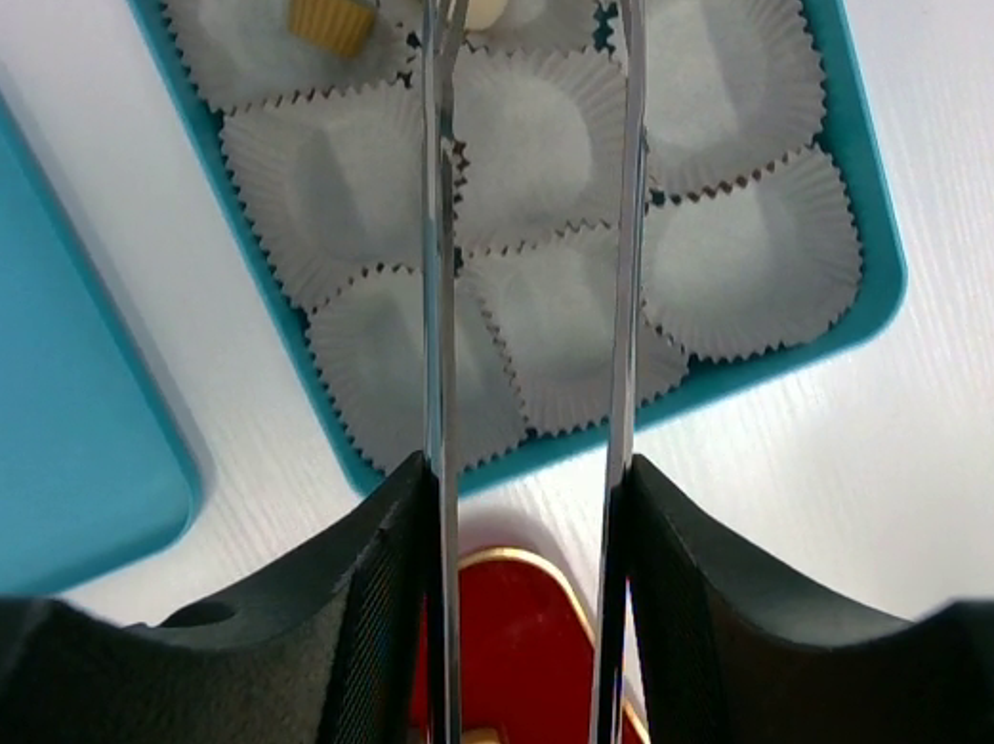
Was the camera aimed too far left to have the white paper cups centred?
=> yes
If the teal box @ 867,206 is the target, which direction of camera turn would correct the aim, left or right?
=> right
